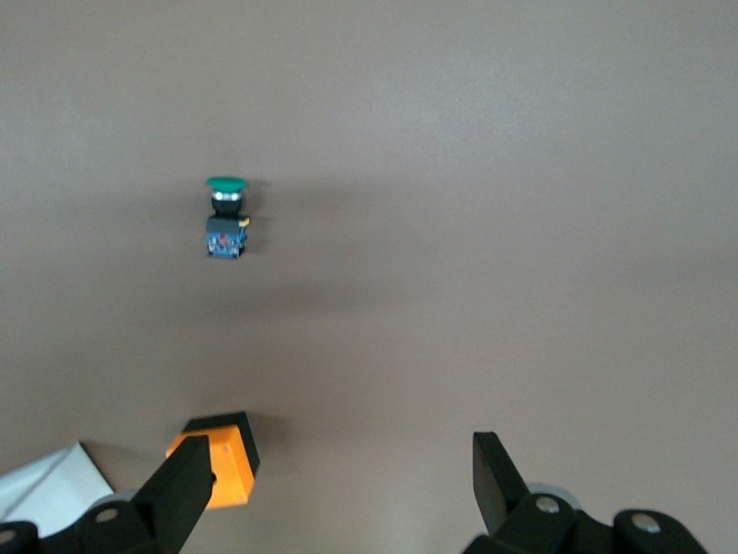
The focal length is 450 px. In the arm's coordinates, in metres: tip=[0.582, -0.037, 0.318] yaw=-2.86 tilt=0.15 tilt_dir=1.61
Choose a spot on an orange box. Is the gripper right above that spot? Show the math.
Orange box: at (220, 463)
Where the gripper would land: (368, 257)
Offset right in the picture ≈ -0.159 m
Offset up in the picture ≈ -0.211 m
Picture right, in the arm's axes = (cos(yaw), sin(yaw)) = (cos(-2.86), sin(-2.86)) = (-0.961, -0.278)
Picture up, in the arm's axes = (-sin(yaw), cos(yaw)) = (0.278, -0.961)
Move = offset right × picture right + offset up × picture up = -0.159 × (-0.961, -0.278) + (-0.211) × (0.278, -0.961) = (0.094, 0.247) m
Goal = tip + move = (0.582, -0.037) + (0.094, 0.247) = (0.676, 0.210) m
Distance to move = √(0.094² + 0.247²) = 0.264 m
Lined up (within 0.02 m)? 0.264 ≥ 0.02, so no
